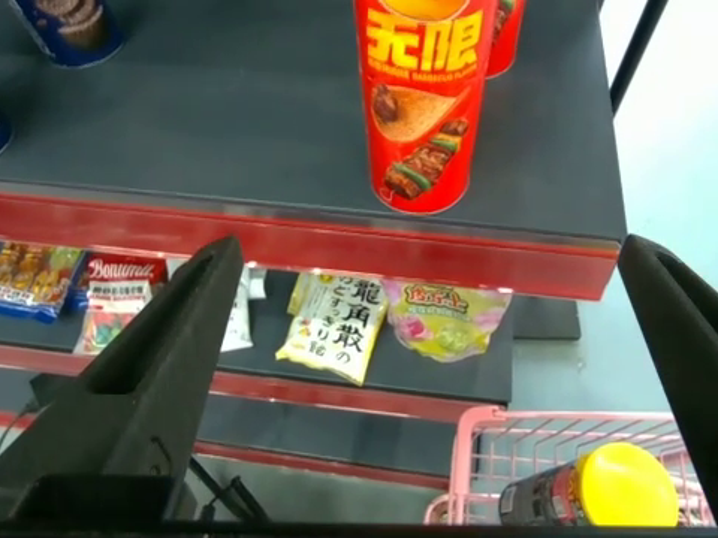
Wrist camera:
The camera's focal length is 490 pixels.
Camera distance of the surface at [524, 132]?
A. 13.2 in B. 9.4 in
A

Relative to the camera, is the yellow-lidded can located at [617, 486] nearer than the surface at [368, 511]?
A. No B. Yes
B

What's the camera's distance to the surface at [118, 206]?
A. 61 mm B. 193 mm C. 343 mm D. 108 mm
C

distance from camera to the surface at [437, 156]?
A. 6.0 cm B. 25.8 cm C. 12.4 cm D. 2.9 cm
B

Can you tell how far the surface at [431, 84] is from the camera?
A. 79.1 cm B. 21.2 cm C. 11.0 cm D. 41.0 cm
B

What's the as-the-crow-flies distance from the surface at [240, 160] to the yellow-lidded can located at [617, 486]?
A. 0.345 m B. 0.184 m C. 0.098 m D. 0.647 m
A

